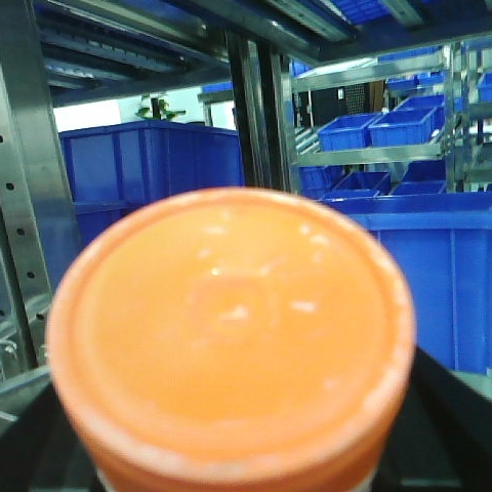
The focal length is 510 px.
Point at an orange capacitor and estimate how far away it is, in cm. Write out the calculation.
Pixel: (230, 332)
Edge pixels: (47, 340), (413, 340)
Size in the image = 413 - 47 = 366 px
Physical size ≈ 5.6 cm
Depth = focal length × physical size / size in the image = 510 × 5.6 / 366 = 7.8 cm
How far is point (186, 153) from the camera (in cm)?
101.1
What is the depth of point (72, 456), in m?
0.083
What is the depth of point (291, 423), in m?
0.070
